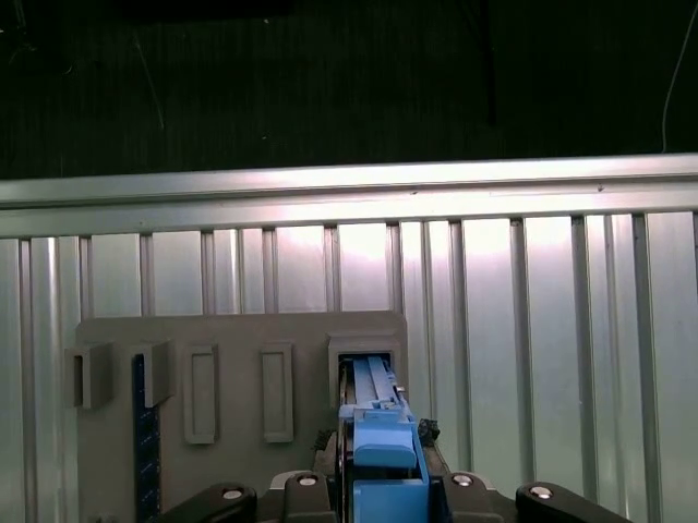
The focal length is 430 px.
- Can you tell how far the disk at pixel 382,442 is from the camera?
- Around 116 millimeters.
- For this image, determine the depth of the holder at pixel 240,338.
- I'd estimate 266 millimeters.
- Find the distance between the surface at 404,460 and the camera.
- 113 millimeters, roughly.
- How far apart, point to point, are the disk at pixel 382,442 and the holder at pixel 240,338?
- I get 168 millimeters.
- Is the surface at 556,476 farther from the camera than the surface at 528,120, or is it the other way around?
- That's the surface at 528,120.
